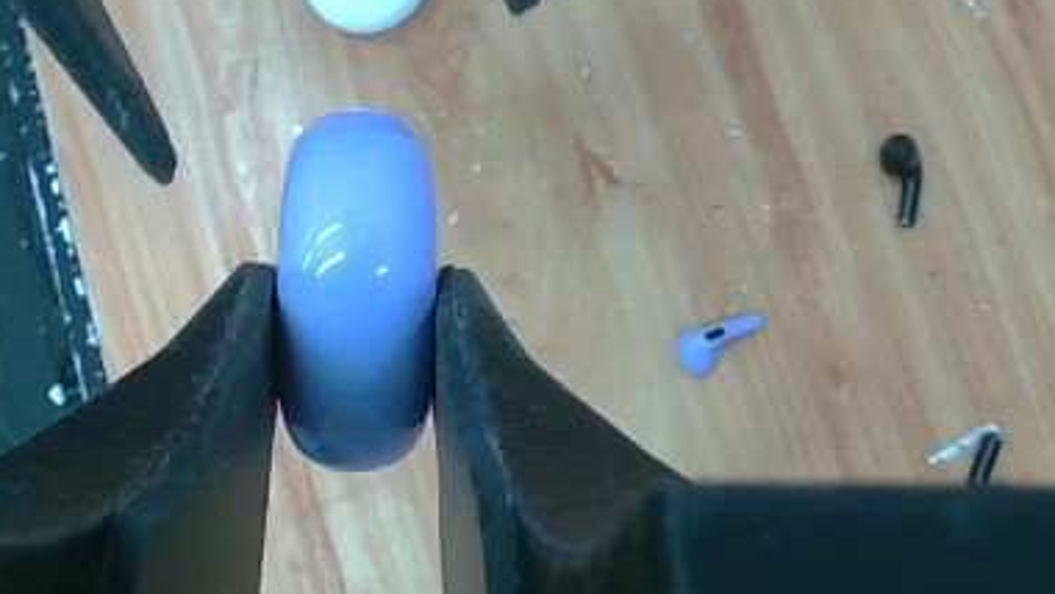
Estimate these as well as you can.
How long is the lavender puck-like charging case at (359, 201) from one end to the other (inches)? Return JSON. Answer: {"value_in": 1.9}
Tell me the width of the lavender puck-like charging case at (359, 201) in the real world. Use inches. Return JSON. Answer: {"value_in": 0.8}
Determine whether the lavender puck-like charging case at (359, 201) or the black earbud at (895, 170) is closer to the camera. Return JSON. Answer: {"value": "lavender puck-like charging case"}
